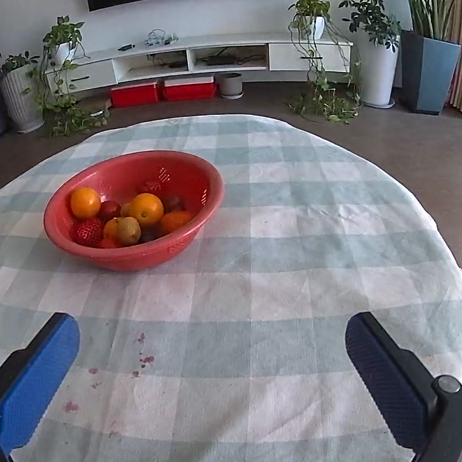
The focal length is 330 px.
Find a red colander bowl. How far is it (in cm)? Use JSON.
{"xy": [188, 176], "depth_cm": 38.7}
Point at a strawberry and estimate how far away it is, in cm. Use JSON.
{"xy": [88, 231], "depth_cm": 33.2}
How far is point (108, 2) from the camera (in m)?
1.782
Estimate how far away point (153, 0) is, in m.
1.827
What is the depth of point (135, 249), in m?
0.264
